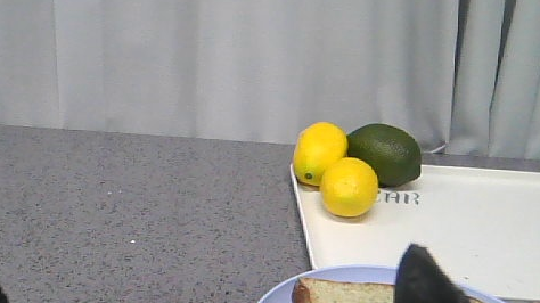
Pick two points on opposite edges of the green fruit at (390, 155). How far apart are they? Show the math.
True span ≈ 8.3 cm
Edge pixels: (361, 127), (414, 179)
Apparent span = √((414 - 361)² + (179 - 127)²) = 74 px
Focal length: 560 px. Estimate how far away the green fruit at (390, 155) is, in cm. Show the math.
Depth = focal length · true span / apparent span = 560 · 8.3 / 74 = 62.8 cm
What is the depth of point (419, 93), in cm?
74.1
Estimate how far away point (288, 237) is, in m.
0.54
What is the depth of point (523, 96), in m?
0.74
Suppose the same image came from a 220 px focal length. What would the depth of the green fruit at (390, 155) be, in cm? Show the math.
Depth = focal length · true span / apparent span = 220 · 8.3 / 74 = 24.7 cm
